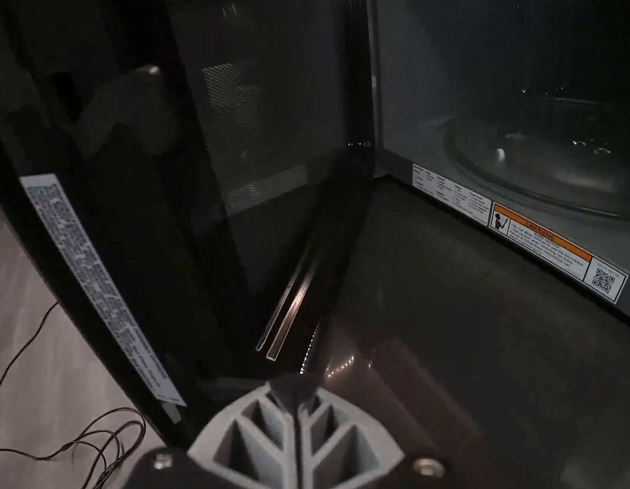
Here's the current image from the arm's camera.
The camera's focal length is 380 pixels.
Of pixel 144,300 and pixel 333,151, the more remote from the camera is pixel 333,151.
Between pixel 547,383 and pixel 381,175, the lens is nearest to pixel 547,383.
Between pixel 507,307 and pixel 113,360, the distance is 284 millimeters.
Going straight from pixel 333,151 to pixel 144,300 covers 349 millimeters.
